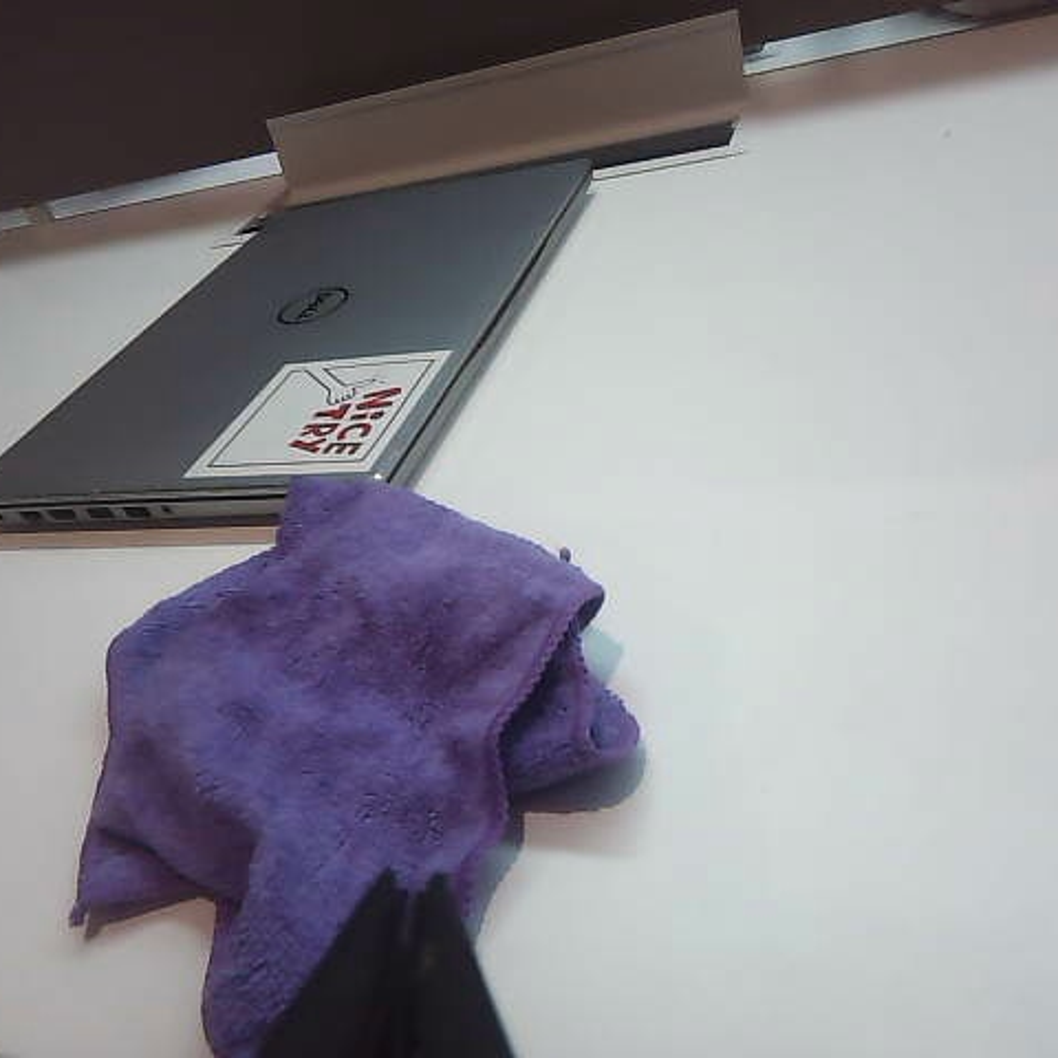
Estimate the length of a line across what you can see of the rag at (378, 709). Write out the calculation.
True span ≈ 14.8 cm
Opposite edges: (140, 914), (556, 556)
Span in the image = √((556 − 140)² + (914 − 556)²) = 549 px
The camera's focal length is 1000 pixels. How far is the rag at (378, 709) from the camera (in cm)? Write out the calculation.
Depth = focal length × true span / span in the image = 1000 × 14.8 / 549 = 27.0 cm
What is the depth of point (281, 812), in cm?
24.5
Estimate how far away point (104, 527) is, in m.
0.440
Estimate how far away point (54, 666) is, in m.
0.371
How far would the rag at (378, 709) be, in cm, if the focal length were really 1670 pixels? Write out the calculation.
Depth = focal length × true span / span in the image = 1670 × 14.8 / 549 = 45.0 cm
